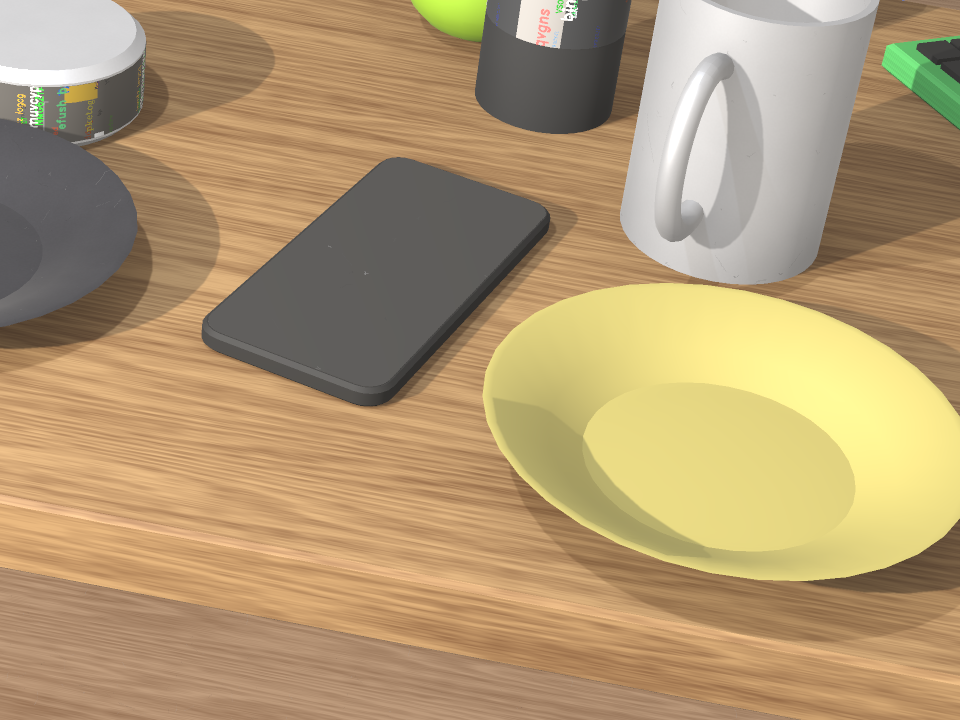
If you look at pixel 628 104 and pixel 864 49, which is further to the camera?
pixel 628 104

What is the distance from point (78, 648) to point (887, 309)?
1.309m

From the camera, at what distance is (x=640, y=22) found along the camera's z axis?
3.441 ft

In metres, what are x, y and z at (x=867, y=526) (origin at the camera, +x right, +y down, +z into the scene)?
(0.127, 0.055, 0.735)

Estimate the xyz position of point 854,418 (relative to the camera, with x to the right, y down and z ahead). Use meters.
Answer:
(0.131, 0.020, 0.785)

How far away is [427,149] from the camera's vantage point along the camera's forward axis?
924mm

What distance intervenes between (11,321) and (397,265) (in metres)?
0.151

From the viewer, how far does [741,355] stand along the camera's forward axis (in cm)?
80.7

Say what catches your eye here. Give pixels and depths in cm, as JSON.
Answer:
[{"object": "phone", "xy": [377, 281], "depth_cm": 82.1}]

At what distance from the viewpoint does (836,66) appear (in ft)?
2.697

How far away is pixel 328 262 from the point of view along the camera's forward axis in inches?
32.59

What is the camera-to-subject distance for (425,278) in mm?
827

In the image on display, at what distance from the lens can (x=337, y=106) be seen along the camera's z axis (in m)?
0.945

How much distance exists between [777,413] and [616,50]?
21.8 cm

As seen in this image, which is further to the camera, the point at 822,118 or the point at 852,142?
the point at 852,142

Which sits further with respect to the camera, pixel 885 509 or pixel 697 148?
pixel 697 148

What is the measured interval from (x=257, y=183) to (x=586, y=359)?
172 mm

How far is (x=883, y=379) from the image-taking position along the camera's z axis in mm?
792
